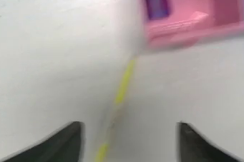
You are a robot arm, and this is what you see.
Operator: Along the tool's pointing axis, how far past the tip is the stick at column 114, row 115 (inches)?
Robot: About 3.5 in.
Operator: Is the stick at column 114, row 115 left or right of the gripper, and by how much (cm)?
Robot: 2.1 cm to the left.
